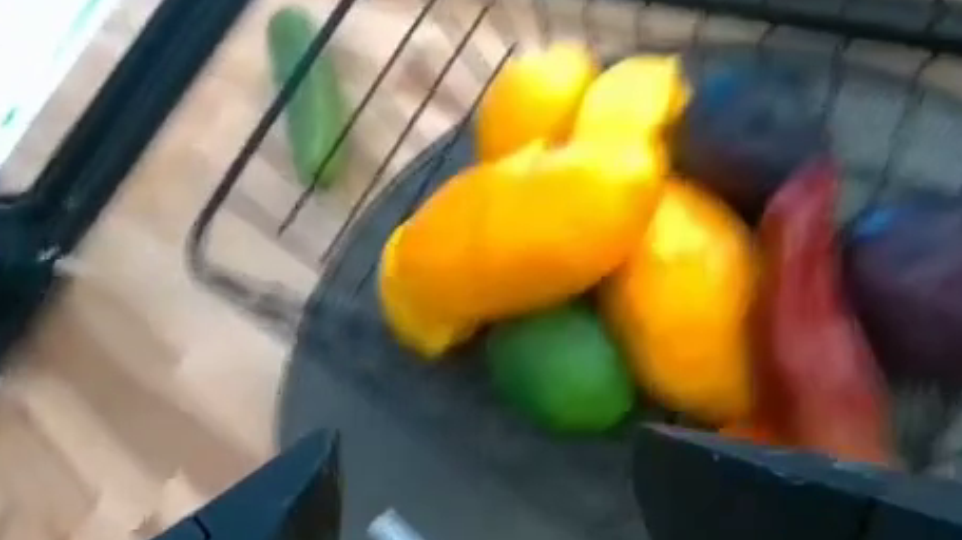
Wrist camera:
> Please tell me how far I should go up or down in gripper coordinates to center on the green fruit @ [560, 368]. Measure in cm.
Down by 5.1 centimeters
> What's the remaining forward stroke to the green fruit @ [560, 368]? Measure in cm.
15.5 centimeters
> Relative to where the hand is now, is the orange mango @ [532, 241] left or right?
Right
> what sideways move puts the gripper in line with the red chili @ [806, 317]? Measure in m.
Right by 0.115 meters
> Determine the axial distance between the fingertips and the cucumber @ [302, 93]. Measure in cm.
36.5 centimeters
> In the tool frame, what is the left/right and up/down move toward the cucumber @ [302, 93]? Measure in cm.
Left by 9.2 centimeters, then up by 4.8 centimeters
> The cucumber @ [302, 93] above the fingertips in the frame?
Yep
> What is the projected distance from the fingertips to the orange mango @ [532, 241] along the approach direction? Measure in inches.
6.4 inches
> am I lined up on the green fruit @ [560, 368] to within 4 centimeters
Nope
